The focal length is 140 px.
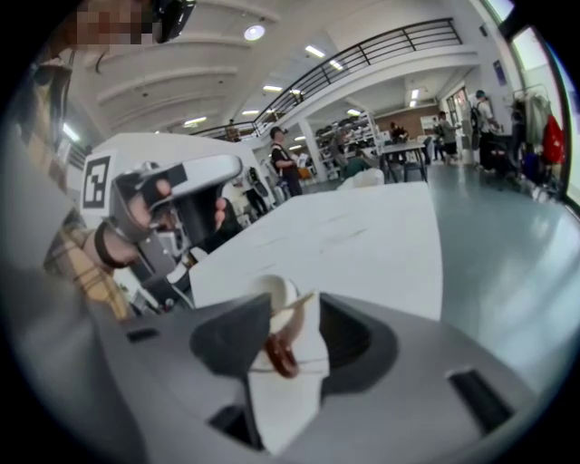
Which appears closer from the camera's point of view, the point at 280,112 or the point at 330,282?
the point at 330,282

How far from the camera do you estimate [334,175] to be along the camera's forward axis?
4909 millimetres

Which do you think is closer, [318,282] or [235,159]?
[235,159]

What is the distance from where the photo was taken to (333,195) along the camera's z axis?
0.610 metres

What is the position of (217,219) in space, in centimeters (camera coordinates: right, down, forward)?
(-10.2, -1.2, 16.7)

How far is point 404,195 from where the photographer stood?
361 mm

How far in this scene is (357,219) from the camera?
354 mm

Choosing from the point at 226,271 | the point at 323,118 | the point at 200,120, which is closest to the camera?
the point at 226,271

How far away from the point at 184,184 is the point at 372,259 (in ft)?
0.944

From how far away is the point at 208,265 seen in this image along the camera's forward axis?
453 mm

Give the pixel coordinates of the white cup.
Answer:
(270, 291)

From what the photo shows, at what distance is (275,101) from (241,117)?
9.750 ft

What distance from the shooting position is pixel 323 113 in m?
3.774

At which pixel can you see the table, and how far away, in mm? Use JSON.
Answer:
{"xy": [362, 244], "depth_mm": 266}

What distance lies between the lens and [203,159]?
11.2 cm

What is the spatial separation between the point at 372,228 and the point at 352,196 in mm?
260

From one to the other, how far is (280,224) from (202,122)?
355.41 inches

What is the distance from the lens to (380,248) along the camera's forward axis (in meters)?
0.236

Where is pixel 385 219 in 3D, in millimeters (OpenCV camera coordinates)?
(226, -22, 302)

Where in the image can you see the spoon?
(298, 301)
